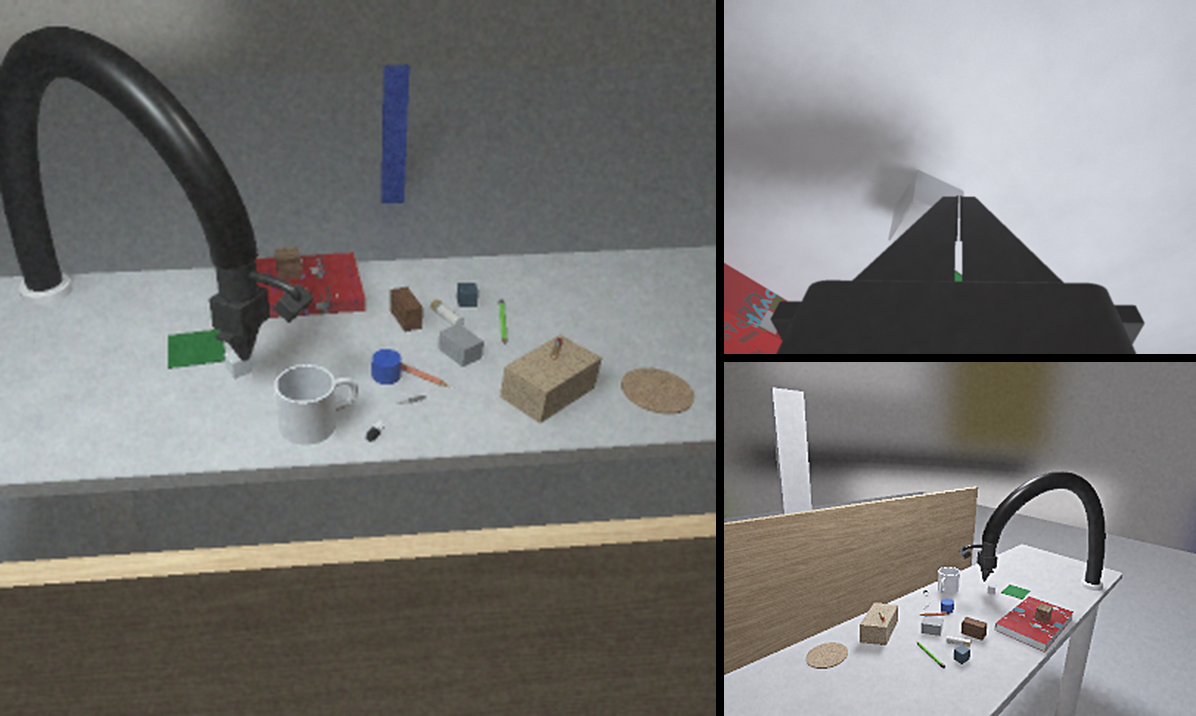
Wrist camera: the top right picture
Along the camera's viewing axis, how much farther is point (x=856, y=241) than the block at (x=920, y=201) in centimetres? 5.1
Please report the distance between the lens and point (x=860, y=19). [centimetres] 13.8
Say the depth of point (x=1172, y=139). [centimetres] 17.6
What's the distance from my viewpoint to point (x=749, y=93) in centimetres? 15.2
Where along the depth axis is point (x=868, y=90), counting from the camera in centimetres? 15.4
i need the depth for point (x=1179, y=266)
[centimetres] 23.3
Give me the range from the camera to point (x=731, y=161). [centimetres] 17.1
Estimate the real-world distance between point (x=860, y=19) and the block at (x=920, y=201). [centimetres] 8.7
